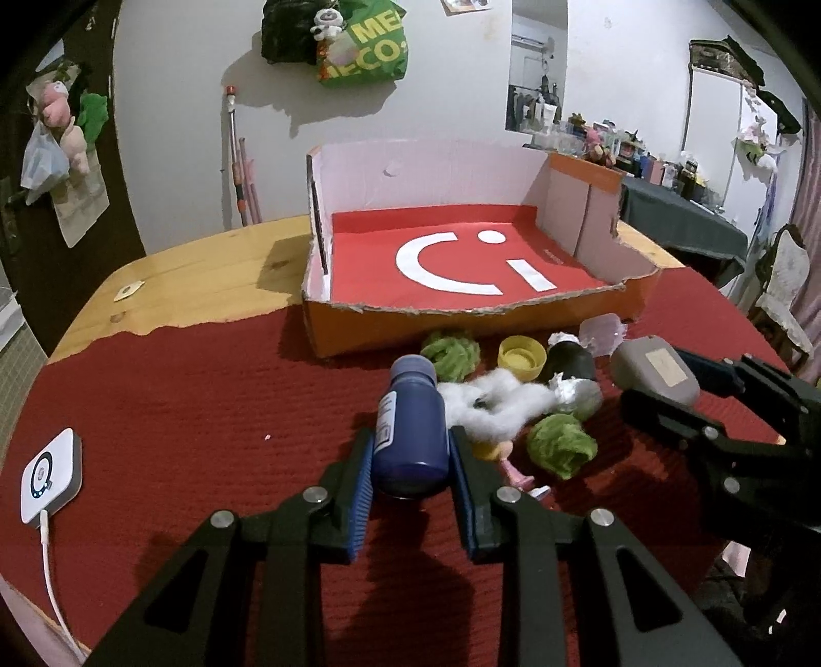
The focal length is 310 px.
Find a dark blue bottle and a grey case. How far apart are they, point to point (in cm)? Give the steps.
Dark blue bottle: pixel (410, 426), depth ~ 10.3 cm
Grey case: pixel (657, 369), depth ~ 11.6 cm
Offset across the image ~ 11.9 cm
Depth offset = 11.6 - 10.3 = 1.3 cm
Distance = sqrt(offset across the image**2 + depth offset**2) = sqrt(11.9**2 + 1.3**2) = 12.0 cm
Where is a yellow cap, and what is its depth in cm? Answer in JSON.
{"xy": [523, 355], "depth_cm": 19.3}
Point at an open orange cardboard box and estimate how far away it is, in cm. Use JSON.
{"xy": [462, 322], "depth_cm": 17.4}
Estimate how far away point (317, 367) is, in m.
0.192
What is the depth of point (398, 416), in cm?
10.7
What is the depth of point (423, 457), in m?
0.095
